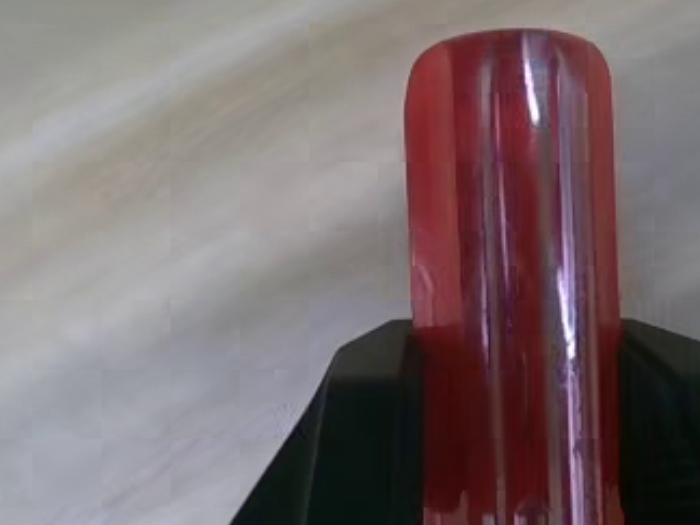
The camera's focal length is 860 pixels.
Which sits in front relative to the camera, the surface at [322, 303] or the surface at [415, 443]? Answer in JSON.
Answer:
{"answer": "surface at [415, 443]"}
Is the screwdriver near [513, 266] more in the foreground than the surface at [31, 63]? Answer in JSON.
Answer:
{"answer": true}
